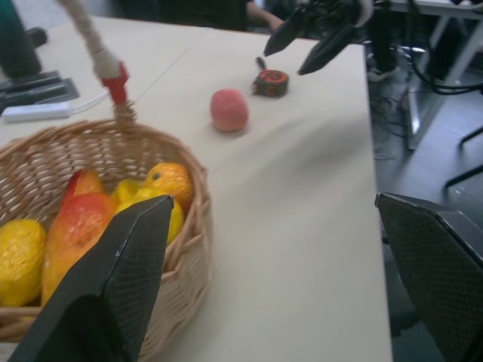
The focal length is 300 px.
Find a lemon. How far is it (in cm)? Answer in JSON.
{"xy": [23, 235], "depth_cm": 23.7}
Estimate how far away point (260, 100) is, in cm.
51.6
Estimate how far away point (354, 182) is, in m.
0.379
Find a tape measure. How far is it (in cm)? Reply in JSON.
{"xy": [270, 83], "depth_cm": 50.3}
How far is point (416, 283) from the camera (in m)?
0.079
